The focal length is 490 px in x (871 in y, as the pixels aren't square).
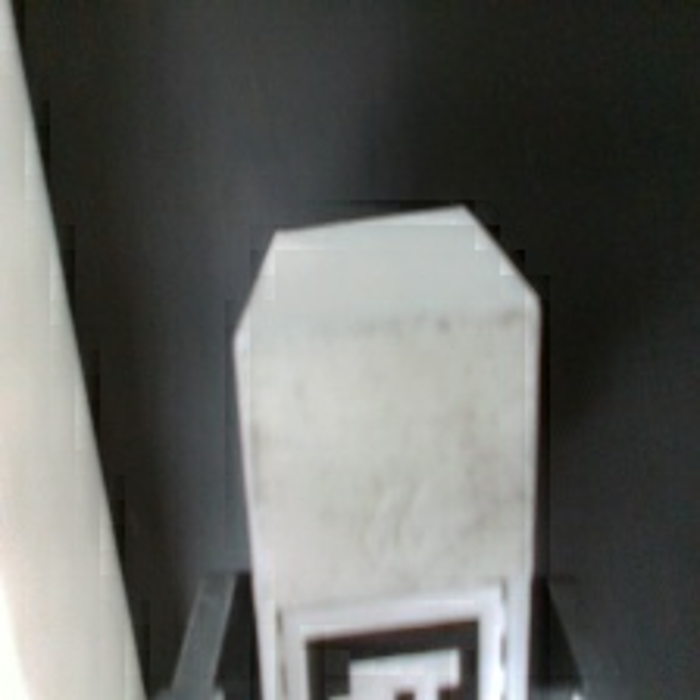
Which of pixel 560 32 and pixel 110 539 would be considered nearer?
pixel 560 32

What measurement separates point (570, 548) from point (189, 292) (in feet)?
0.284

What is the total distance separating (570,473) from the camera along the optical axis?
0.103 meters

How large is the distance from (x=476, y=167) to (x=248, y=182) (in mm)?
45

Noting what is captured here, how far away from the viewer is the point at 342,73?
95 mm

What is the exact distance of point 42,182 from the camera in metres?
0.102

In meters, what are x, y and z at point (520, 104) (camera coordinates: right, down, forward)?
(0.031, -0.025, 0.093)

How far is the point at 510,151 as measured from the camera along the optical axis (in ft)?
0.309

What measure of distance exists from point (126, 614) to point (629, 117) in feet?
0.405

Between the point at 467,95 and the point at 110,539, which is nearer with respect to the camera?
the point at 467,95

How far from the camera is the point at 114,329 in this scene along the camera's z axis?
0.350 feet

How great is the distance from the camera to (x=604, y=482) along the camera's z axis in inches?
4.04

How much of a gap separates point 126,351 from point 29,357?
18 millimetres

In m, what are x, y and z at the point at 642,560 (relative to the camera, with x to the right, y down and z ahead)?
(0.061, 0.026, 0.105)

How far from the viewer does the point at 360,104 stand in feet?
0.315

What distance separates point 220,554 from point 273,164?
52 millimetres

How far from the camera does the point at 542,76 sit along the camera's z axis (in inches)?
3.61

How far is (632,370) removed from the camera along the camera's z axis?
99 millimetres

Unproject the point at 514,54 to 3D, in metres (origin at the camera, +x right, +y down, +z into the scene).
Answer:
(0.029, -0.030, 0.091)

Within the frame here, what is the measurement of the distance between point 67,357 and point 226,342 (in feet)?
0.111
